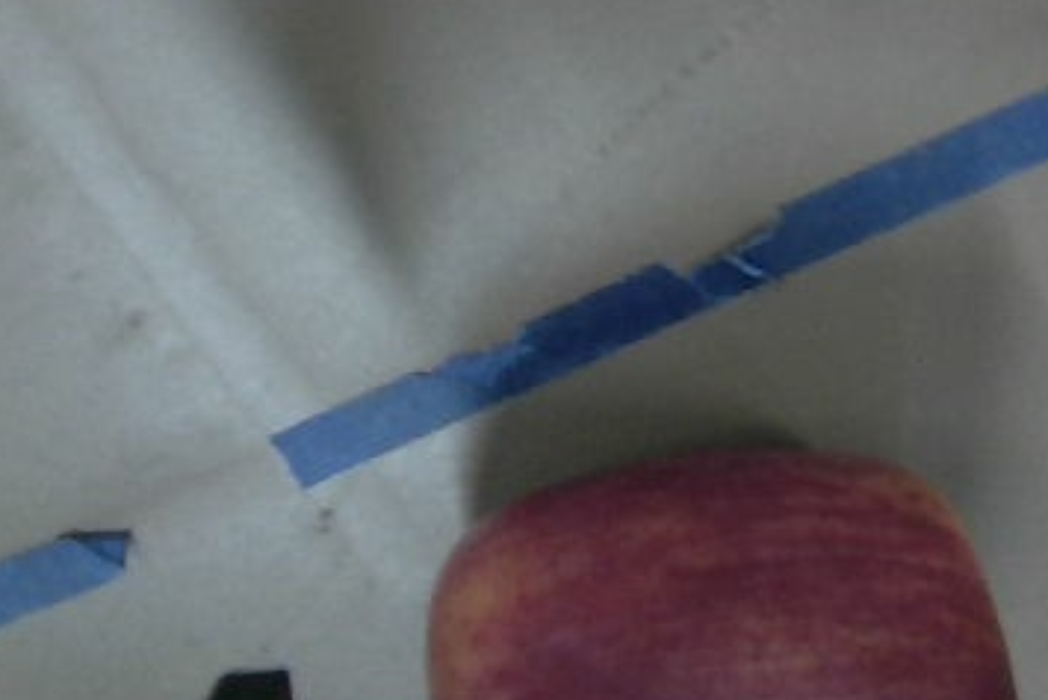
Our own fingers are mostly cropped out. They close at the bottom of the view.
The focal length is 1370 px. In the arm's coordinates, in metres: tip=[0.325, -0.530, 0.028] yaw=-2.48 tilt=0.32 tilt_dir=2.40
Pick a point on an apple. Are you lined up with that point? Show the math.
Apple: pixel (724, 686)
Spot straight below the gripper: (703, 692)
Offset right in the image ≈ 0.001 m
Offset up in the image ≈ 0.009 m
Image right, in the arm's axes = (cos(yaw), sin(yaw)) = (cos(-2.48), sin(-2.48)) = (-0.789, -0.614)
Image up, in the arm's axes = (-sin(yaw), cos(yaw)) = (0.614, -0.789)
Move = offset right × image right + offset up × image up = 0.001 × (-0.789, -0.614) + 0.009 × (0.614, -0.789) = (0.005, -0.008) m
New position = tip + move = (0.325, -0.530) + (0.005, -0.008) = (0.330, -0.538) m
Length of the move = √(0.005² + (-0.008)²) = 0.009 m
Lined up (within 0.02 m)? 0.009 < 0.02, so yes
